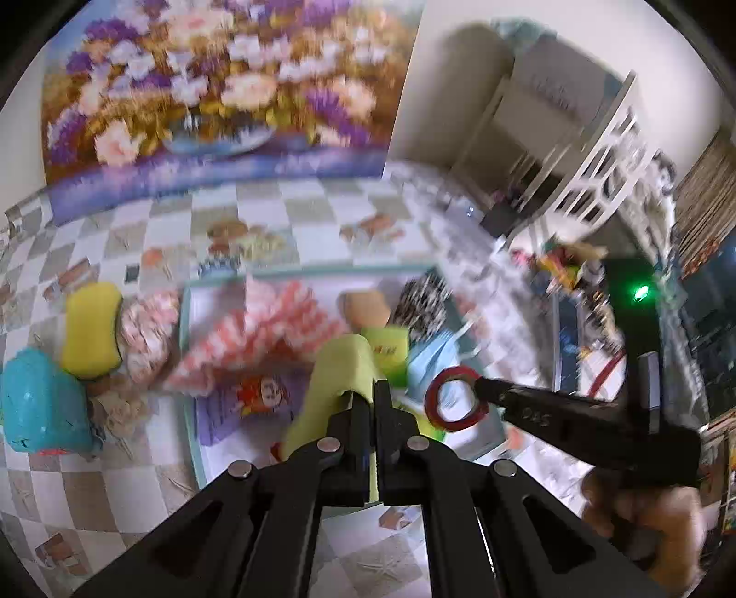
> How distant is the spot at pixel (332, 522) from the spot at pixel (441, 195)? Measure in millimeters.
Best guess: 554 millimeters.
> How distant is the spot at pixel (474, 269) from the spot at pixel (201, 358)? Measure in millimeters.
Best guess: 394 millimeters.
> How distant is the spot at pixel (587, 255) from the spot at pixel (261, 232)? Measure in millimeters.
Best guess: 665 millimeters.
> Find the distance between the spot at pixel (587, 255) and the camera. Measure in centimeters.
That's 49.6 centimeters.
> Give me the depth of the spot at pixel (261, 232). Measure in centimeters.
About 33.0 centimeters.
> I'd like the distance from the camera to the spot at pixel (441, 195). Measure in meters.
The depth is 0.512 meters.
